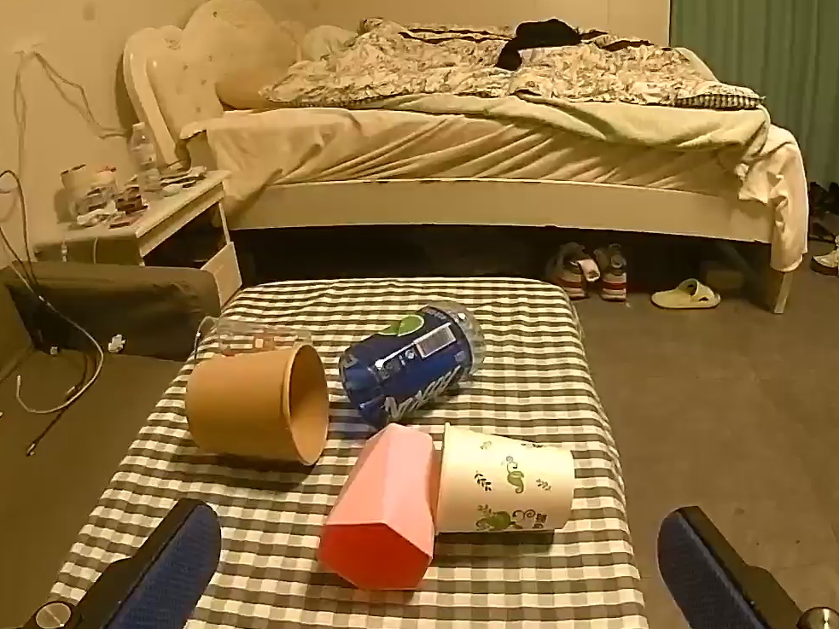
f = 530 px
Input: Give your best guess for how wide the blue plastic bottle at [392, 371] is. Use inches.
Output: 3 inches.
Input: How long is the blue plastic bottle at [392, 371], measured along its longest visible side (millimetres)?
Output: 120 millimetres.
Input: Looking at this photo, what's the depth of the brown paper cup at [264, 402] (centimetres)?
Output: 34 centimetres.
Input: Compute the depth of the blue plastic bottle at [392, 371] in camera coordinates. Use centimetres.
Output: 39 centimetres.
